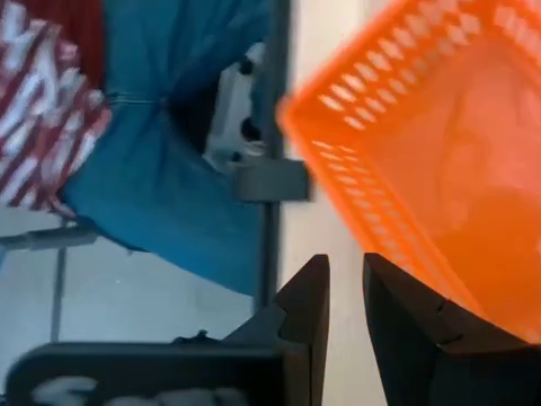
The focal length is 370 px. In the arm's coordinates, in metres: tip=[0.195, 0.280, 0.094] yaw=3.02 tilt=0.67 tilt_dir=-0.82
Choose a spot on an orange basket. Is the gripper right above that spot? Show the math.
Orange basket: at (477, 128)
Where the gripper would land: (412, 251)
Offset right in the picture ≈ 0.027 m
Offset up in the picture ≈ 0.061 m
Picture right, in the arm's axes = (cos(yaw), sin(yaw)) = (cos(3.02), sin(3.02)) = (-0.993, 0.121)
Picture up, in the arm's axes = (-sin(yaw), cos(yaw)) = (-0.121, -0.993)
Move = offset right * picture right + offset up * picture up = 0.027 * (-0.993, 0.121) + 0.061 * (-0.121, -0.993) = (-0.034, -0.057) m
New position = tip + move = (0.195, 0.280) + (-0.034, -0.057) = (0.161, 0.223) m
Length of the move = sqrt((-0.034)^2 + (-0.057)^2) = 0.066 m
Lined up (within 0.02 m)? 0.066 >= 0.02, so no
